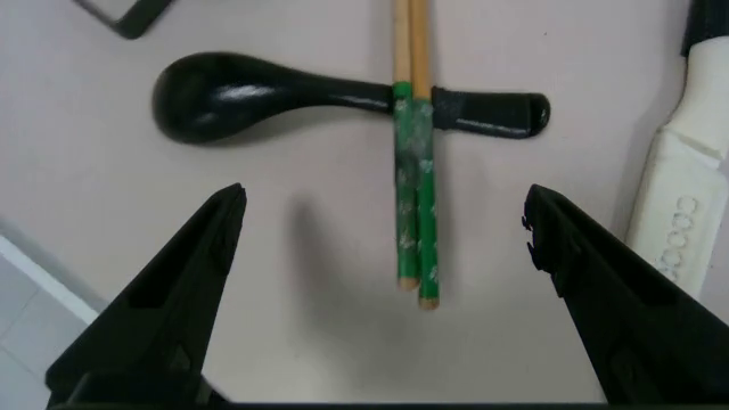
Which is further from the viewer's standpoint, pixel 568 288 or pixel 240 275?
pixel 240 275

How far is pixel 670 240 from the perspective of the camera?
130 millimetres

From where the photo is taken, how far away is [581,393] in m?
0.131

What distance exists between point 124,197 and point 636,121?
8.01 inches

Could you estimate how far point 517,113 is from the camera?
5.46 inches

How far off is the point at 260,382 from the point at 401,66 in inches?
5.02

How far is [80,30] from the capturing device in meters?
0.162

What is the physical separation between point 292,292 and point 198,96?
0.263ft

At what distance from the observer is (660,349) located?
0.067 metres

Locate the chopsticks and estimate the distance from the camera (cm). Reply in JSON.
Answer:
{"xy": [420, 194], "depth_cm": 12.2}

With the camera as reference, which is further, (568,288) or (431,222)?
(431,222)

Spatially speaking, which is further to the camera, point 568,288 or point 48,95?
point 48,95

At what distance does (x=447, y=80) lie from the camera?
146 mm

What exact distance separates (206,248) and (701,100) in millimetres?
171

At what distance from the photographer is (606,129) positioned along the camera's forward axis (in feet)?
0.460

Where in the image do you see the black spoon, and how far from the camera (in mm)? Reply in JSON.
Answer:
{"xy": [285, 93], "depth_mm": 137}

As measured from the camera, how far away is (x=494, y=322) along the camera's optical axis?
0.136 metres

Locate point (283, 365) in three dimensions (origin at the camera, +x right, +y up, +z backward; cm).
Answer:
(-3.1, -5.9, -14.0)

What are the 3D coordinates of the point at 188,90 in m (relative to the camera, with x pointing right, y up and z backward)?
(-0.064, 0.043, -0.135)
